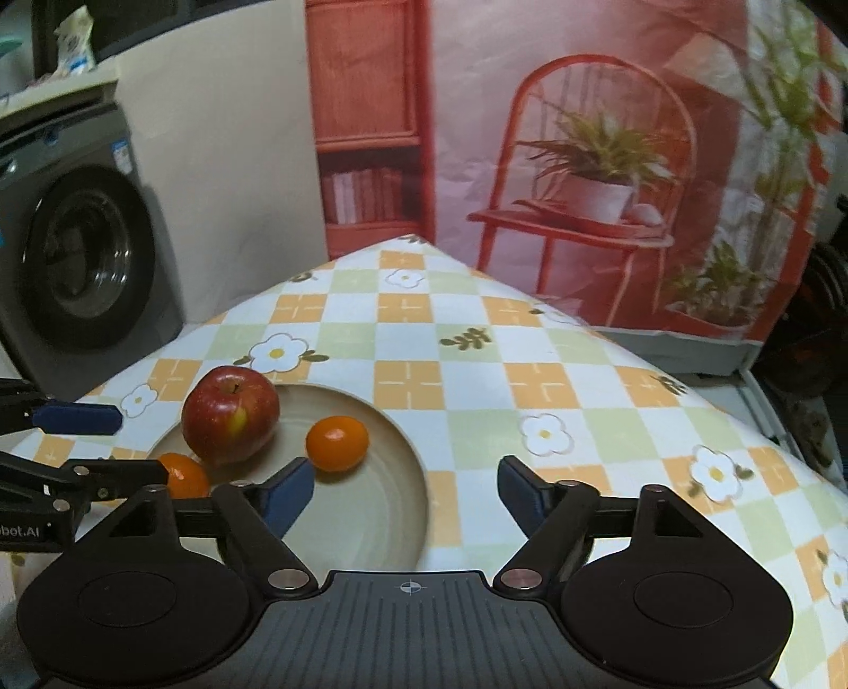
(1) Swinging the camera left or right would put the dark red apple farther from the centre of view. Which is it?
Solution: right
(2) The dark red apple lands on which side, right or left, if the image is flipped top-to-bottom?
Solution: left
